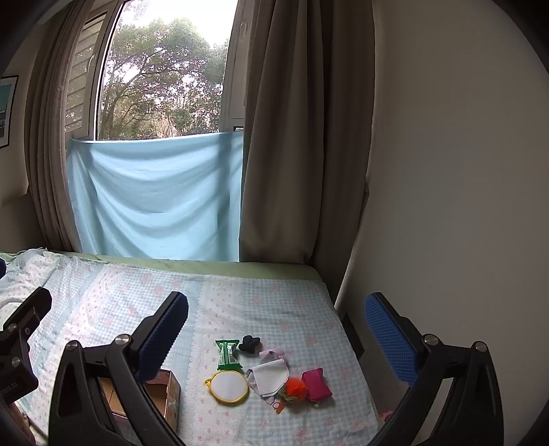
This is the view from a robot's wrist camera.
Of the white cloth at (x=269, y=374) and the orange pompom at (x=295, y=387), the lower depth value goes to the orange pompom.
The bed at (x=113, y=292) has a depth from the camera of 714 mm.
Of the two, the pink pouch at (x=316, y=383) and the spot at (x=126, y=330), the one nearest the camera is the pink pouch at (x=316, y=383).
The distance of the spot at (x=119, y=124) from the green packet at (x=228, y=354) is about 1349 mm.
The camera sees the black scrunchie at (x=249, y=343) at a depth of 593 mm.
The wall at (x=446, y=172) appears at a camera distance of 418 mm.
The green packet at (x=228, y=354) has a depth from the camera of 546 mm.
